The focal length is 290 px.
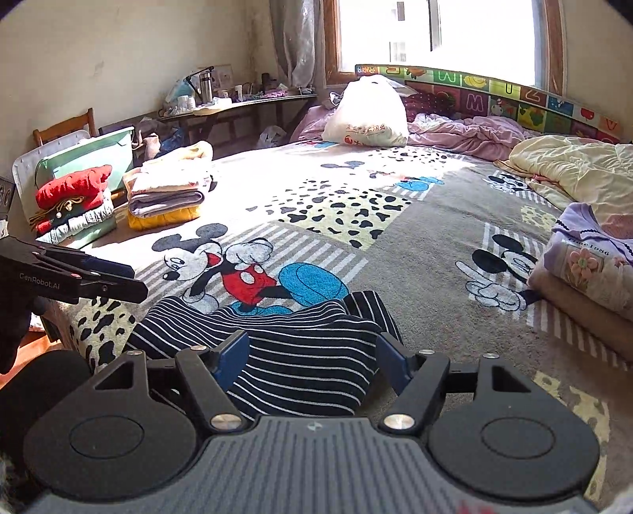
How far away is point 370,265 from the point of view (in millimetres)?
438

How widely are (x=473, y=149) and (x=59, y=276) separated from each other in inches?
54.51

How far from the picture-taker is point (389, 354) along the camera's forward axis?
0.343ft

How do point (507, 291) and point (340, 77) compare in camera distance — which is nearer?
point (507, 291)

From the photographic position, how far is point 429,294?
1.251 feet

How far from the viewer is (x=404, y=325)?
13.10 inches

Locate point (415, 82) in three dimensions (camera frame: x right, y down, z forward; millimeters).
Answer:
(605, -1089, 1417)

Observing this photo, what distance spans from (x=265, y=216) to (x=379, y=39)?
1.698m

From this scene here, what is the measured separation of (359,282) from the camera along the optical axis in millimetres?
406

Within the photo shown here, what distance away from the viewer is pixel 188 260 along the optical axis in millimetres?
463

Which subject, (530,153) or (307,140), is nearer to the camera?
(530,153)

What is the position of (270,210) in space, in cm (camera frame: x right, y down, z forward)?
(-9.1, -12.2, 61.6)

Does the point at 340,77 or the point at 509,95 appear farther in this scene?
the point at 340,77

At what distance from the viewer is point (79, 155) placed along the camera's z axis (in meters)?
0.955

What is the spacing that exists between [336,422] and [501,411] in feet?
0.127

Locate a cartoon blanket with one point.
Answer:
(356,206)

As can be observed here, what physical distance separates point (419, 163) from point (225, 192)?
2.123ft

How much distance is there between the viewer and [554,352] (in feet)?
0.876
